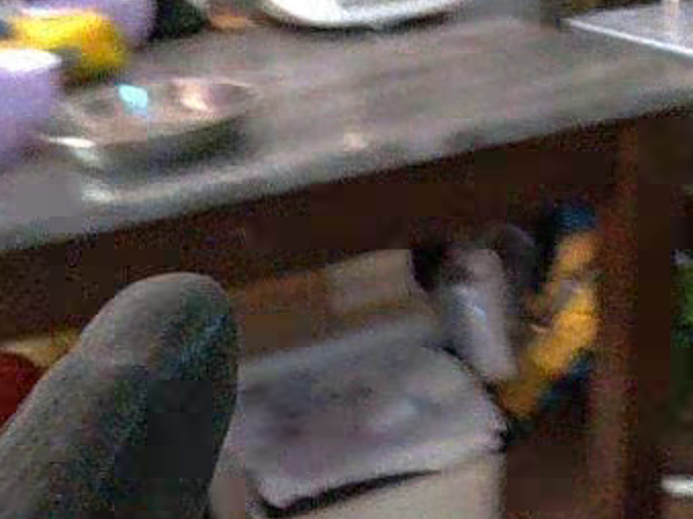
Between the spot at pixel x=66, y=166 and the spot at pixel x=471, y=342, the lens is nearest to the spot at pixel x=66, y=166.
The estimated distance from the spot at pixel x=411, y=458 to the spot at pixel x=471, y=342 is 0.218 m.
The z-distance from the camera to the spot at pixel x=152, y=88 is 0.676 m.
Measured from the camera, the farther of the spot at pixel x=602, y=368 and the spot at pixel x=675, y=92 is the spot at pixel x=602, y=368.
The scene depth at the spot at pixel x=368, y=186 is 0.579 m.
The spot at pixel x=411, y=458 has a depth from the camera of 0.974 m.
Straight-line distance, the spot at pixel x=152, y=88 to the spot at pixel x=66, y=166: 0.101 m.
